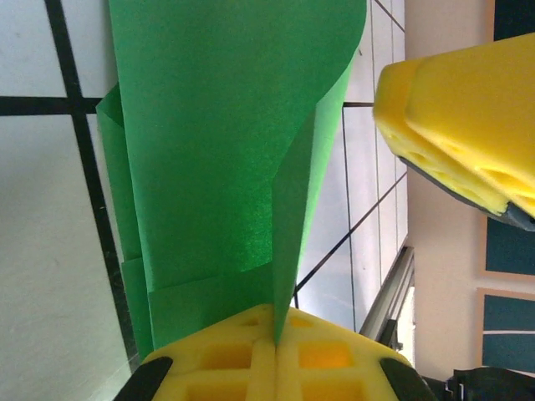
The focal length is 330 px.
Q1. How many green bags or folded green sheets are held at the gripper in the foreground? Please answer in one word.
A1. One

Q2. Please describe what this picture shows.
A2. The picture shows green, folded, sheet-like material held by a yellow gripper over a white surface with dark lines, with another yellow object at the right and a beige wall in the background.

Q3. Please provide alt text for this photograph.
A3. A yellow gripper holds a folded piece of green material above a white surface marked with black lines.

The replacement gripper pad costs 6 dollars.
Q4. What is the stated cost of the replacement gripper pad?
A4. The replacement gripper pad costs 6 dollars.

Q5. Fingertips to the spot seen at (235, 125): how far?
A5. 57 mm

